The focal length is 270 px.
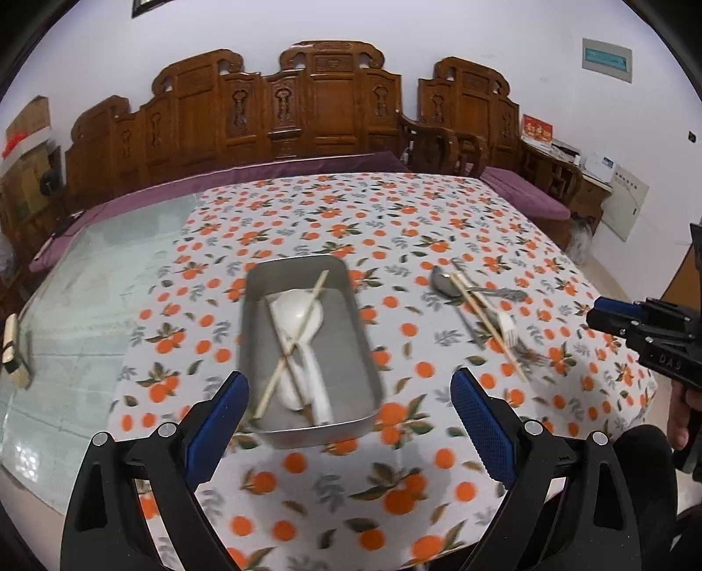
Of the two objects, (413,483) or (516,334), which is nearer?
(413,483)

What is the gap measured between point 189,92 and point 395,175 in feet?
3.84

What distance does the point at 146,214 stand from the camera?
0.56 m

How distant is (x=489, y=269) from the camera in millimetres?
412

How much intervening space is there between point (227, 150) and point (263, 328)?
3.939 feet

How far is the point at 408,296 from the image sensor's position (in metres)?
0.36

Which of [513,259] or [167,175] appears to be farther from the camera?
[167,175]

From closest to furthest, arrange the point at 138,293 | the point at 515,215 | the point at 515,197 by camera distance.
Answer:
1. the point at 138,293
2. the point at 515,215
3. the point at 515,197

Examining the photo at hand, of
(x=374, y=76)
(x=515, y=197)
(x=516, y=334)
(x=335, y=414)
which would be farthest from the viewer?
(x=374, y=76)

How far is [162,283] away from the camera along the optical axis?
36.3cm

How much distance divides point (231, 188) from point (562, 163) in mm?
1517

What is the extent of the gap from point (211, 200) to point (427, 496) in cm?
71.7

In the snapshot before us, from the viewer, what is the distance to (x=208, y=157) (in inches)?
42.48

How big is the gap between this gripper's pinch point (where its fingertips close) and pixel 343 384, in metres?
0.14

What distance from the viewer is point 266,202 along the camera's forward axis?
1.842 ft

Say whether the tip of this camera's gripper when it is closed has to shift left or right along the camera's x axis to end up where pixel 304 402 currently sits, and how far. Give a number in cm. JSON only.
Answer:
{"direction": "left", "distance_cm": 4.2}

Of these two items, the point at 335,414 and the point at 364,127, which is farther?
the point at 364,127

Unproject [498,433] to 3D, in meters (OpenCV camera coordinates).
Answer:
(0.048, 0.044, 0.070)

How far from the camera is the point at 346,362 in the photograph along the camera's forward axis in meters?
0.28

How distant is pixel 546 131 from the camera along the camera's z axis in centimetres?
116.7

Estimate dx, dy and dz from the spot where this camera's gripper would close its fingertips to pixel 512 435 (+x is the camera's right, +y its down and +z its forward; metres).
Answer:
(0.052, 0.009, -0.064)

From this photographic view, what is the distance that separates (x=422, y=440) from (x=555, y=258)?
49.8cm

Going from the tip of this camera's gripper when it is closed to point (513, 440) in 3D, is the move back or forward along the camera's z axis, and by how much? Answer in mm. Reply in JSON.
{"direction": "back", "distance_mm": 66}

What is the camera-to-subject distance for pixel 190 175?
110.1 centimetres

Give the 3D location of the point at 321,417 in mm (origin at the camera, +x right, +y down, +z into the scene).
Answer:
(-25, 104, 222)

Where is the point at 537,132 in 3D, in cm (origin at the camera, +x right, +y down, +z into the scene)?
(122.2, -108.3, 119.0)

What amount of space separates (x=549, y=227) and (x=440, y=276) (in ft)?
3.42
